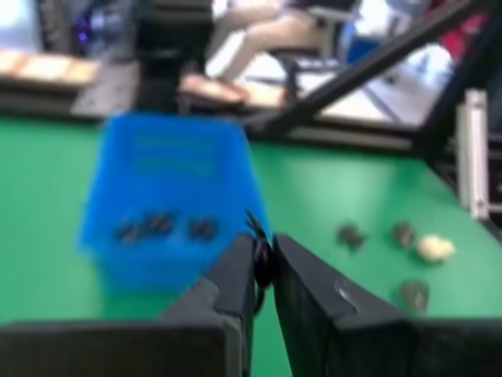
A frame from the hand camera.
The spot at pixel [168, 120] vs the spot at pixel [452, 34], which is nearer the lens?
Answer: The spot at pixel [168, 120].
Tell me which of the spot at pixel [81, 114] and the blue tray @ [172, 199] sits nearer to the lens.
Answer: The blue tray @ [172, 199].
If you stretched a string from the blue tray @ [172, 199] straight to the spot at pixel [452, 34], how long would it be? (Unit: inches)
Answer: 12.9 inches.
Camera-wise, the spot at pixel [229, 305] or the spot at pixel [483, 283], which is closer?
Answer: The spot at pixel [229, 305].
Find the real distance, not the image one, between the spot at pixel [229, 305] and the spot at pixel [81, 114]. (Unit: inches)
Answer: 13.6 inches.
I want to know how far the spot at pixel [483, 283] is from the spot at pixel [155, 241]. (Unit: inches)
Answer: 11.6 inches.
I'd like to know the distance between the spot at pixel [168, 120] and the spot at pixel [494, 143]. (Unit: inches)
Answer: 18.9 inches.
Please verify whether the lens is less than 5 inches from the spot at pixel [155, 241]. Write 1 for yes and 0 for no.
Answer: 0
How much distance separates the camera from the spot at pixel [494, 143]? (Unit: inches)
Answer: 20.0 inches.
